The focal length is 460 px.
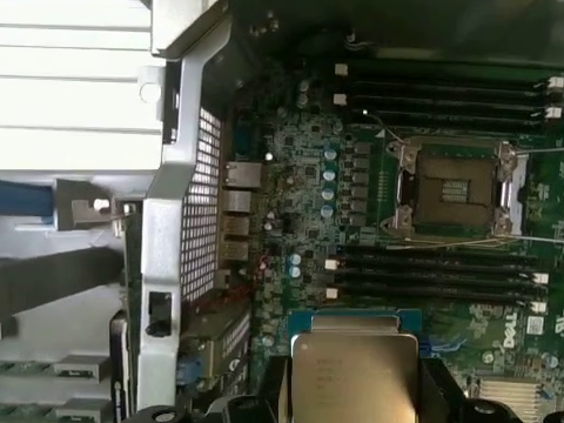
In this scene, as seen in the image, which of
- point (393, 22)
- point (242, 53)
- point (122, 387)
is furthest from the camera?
point (122, 387)

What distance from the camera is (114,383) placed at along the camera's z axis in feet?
0.979

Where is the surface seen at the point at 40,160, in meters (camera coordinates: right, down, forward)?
(-0.195, -0.041, 0.390)

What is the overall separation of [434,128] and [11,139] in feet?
1.099

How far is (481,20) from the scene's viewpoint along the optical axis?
25.4cm

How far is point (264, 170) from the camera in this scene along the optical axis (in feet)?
1.101

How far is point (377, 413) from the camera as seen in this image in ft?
0.435

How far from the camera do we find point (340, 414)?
5.28 inches

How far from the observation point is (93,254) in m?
0.362

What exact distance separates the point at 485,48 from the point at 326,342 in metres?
0.256

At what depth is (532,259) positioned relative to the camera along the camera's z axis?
325mm

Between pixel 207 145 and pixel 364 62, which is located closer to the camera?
pixel 207 145

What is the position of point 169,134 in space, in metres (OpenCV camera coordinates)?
(-0.051, -0.035, 0.217)

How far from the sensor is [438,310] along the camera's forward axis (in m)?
0.335

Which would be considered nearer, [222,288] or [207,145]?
[207,145]

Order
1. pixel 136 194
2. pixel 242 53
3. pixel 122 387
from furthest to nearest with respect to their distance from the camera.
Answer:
pixel 136 194
pixel 122 387
pixel 242 53

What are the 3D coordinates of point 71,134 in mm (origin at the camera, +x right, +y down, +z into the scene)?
(-168, -61, 386)

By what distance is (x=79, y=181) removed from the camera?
1.219 feet

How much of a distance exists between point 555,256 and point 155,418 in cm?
32.4

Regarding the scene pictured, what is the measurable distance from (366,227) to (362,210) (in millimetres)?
13

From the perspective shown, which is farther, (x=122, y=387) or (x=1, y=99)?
(x=1, y=99)

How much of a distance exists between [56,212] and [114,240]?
0.049m

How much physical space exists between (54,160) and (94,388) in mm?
186
